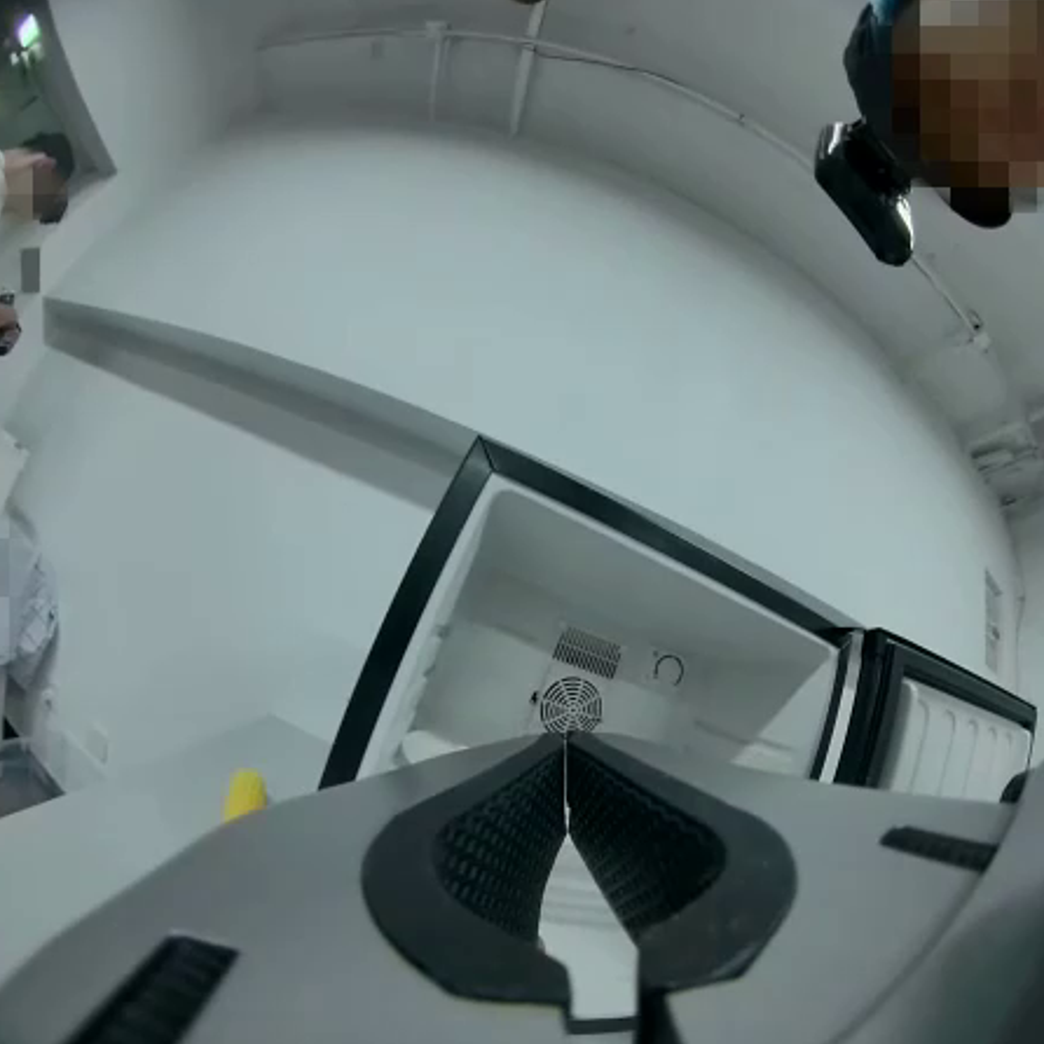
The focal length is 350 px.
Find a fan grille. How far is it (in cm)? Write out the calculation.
Pixel: (574, 703)
Opposite edges: (541, 704), (600, 704)
Size in pixels = 600 - 541 = 59 px
Actual size ~ 7.4 cm
Distance = focal length * actual size / size in pixels = 350 * 7.4 / 59 = 43.9 cm
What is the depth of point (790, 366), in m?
0.991
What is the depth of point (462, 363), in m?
0.701
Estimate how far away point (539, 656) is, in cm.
43.5
